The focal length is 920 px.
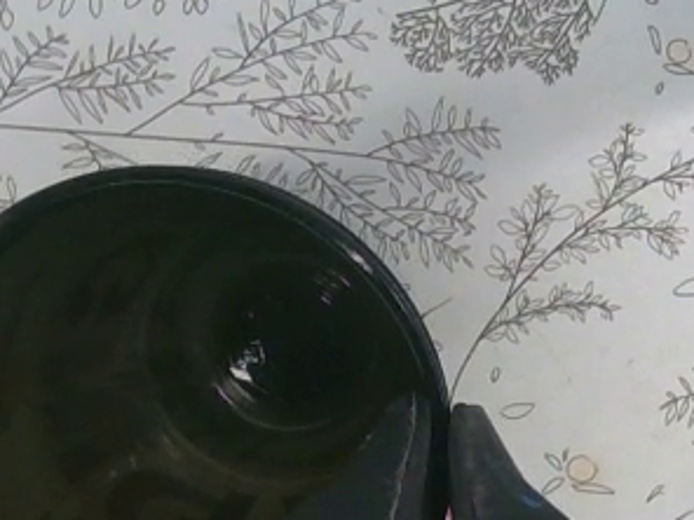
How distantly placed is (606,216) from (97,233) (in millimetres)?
122

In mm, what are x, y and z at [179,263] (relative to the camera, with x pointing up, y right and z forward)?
(-1, -35, 200)

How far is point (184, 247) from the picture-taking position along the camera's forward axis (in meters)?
0.197

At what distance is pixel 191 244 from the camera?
19.8 centimetres

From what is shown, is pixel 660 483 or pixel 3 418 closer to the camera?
pixel 3 418

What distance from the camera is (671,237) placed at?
226 mm

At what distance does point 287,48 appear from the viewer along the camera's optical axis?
9.31 inches

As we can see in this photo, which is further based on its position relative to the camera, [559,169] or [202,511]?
[559,169]

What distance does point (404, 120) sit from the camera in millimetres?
234

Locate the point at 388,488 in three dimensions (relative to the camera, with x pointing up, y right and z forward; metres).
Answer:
(-0.026, 0.005, 0.103)

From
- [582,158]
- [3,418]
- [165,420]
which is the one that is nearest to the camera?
[3,418]

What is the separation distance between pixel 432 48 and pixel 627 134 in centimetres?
5.3

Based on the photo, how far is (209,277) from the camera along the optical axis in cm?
20.9

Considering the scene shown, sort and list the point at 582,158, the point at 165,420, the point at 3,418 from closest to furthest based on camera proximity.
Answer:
the point at 3,418 → the point at 165,420 → the point at 582,158

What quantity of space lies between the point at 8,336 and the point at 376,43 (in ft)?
0.371

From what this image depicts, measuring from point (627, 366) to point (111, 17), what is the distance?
0.521 feet

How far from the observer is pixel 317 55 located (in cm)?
23.5

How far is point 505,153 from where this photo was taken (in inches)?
9.06

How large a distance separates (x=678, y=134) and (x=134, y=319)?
0.446ft

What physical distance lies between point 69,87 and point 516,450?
0.149 m

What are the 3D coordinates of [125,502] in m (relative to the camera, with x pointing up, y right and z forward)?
(-0.049, -0.044, 0.187)

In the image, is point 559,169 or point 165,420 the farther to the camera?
point 559,169

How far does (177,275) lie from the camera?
0.202 metres
